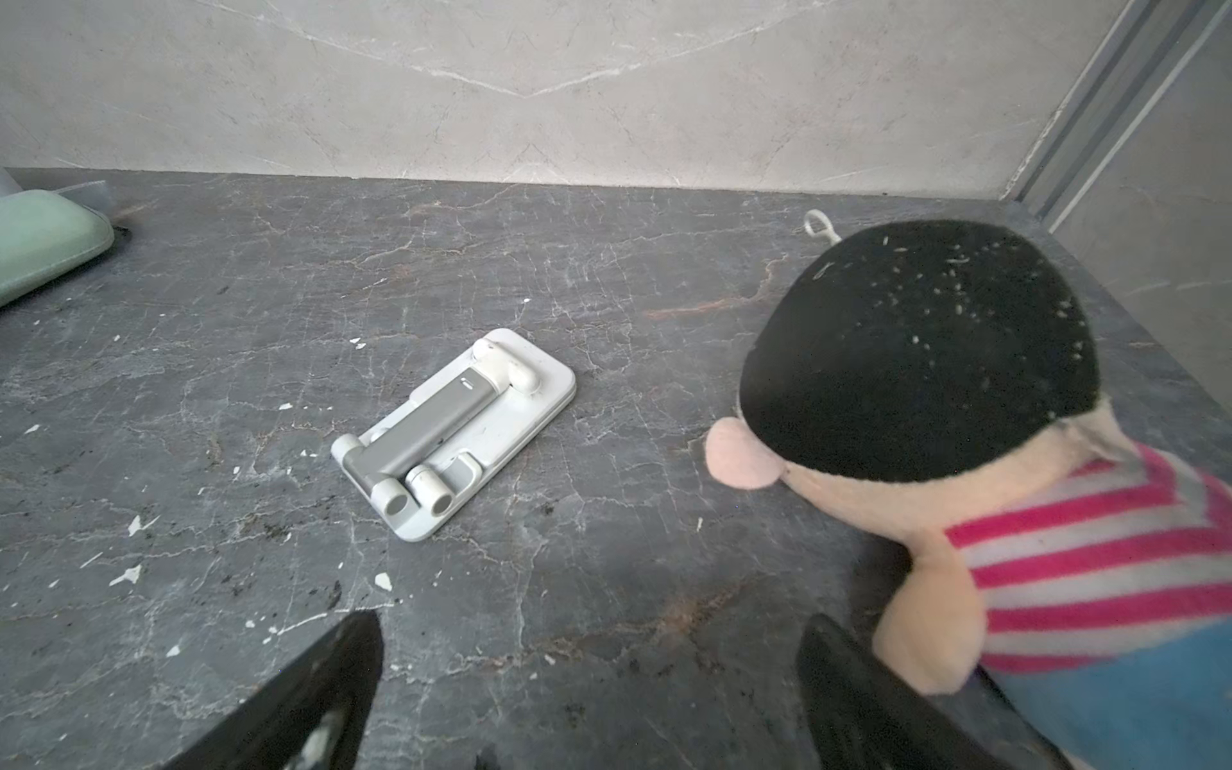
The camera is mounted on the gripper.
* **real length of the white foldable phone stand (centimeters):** 11
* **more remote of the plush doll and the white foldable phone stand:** white foldable phone stand
